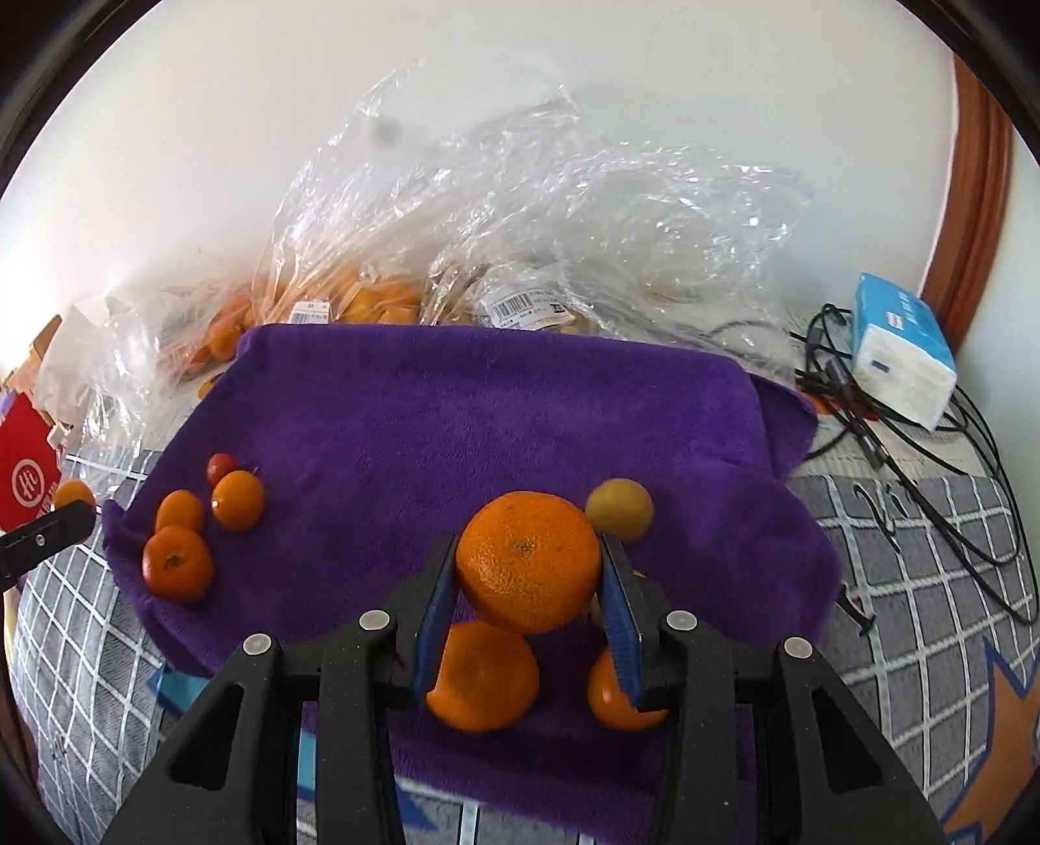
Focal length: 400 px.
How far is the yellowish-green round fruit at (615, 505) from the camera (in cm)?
16.5
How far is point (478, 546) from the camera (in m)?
0.10
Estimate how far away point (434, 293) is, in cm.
26.2
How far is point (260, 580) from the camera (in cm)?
15.7
